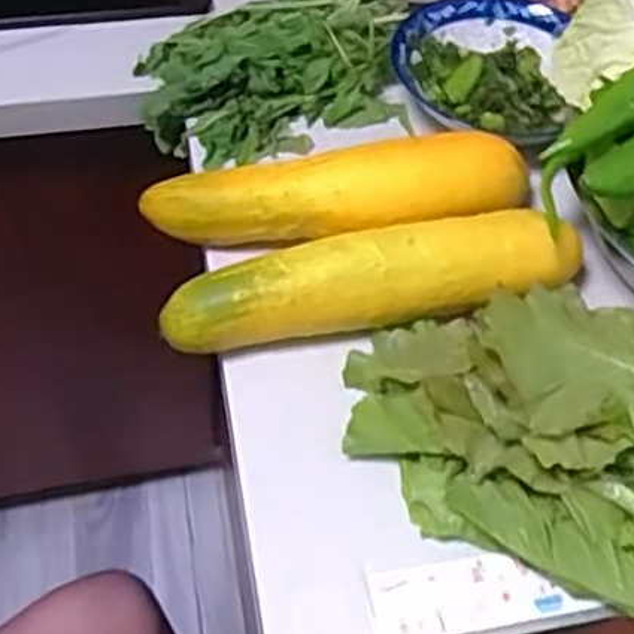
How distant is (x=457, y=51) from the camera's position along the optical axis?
2.445 feet

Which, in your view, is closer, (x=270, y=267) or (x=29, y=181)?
(x=270, y=267)

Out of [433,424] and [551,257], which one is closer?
[433,424]

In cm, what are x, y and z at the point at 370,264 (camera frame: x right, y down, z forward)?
(3.3, -3.3, 56.2)

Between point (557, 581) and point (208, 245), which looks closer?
point (557, 581)

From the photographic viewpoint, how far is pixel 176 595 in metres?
1.29

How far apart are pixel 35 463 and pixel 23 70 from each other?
61.2 cm

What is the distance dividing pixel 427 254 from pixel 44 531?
0.92 m

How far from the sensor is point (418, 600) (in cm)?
51.3

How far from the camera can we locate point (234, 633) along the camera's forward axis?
1.25 metres

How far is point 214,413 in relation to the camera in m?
1.17

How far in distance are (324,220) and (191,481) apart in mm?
817

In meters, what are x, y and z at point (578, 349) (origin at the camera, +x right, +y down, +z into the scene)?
(0.145, 0.016, 0.521)

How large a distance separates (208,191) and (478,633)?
0.30 meters

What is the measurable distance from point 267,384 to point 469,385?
0.413 ft

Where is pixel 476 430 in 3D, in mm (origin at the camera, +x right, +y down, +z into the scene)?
(87, 59, 519)

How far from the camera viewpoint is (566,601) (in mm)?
515

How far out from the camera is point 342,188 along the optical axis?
594 millimetres

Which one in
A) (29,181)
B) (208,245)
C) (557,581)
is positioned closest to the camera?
(557,581)

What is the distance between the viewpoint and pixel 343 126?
2.340ft

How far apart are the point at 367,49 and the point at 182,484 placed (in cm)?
79.2

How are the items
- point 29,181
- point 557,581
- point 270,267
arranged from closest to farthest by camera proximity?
point 557,581, point 270,267, point 29,181

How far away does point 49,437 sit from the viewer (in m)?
1.14
